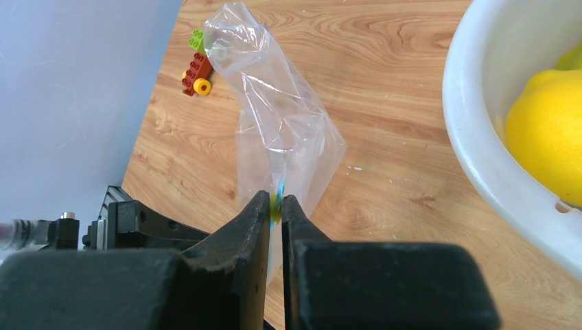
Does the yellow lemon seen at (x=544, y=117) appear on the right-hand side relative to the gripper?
Yes
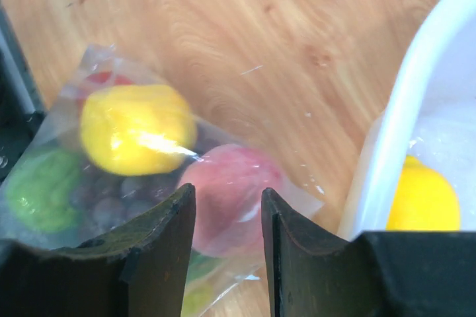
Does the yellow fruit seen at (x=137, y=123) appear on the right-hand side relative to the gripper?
No
